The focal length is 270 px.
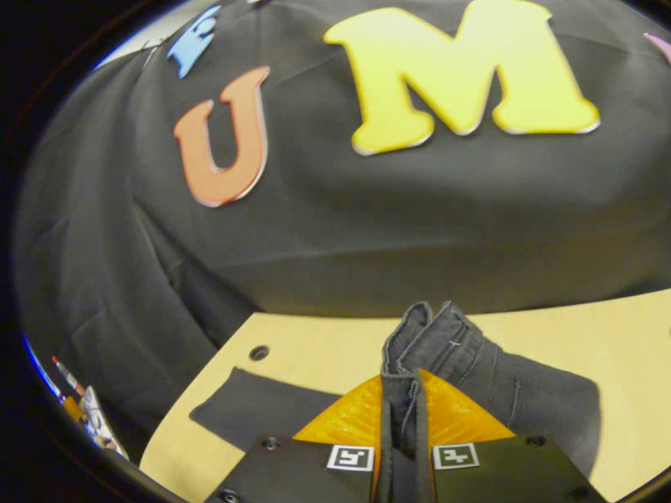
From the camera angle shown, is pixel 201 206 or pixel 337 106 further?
pixel 201 206

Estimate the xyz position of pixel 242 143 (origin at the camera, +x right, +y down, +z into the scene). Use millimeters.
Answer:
(-202, -243, 474)

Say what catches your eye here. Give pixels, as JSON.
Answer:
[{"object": "waist", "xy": [432, 333]}]

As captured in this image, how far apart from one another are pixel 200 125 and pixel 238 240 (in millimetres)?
329

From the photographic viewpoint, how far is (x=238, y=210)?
559 millimetres

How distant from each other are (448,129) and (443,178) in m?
0.082

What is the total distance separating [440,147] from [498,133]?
8.7cm

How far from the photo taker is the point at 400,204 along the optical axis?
0.392 metres

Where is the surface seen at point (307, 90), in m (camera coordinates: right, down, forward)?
(-0.066, -0.301, 0.364)

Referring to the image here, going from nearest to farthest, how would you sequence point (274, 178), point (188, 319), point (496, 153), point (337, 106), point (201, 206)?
point (496, 153) → point (337, 106) → point (274, 178) → point (201, 206) → point (188, 319)

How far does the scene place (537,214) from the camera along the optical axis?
0.962 feet

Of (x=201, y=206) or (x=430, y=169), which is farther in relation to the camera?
(x=201, y=206)

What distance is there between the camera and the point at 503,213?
1.047ft

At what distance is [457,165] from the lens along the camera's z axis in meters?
0.321

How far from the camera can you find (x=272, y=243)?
1.835ft

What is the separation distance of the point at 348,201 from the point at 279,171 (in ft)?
0.502

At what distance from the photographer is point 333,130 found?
385 mm

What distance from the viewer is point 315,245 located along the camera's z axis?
0.506m
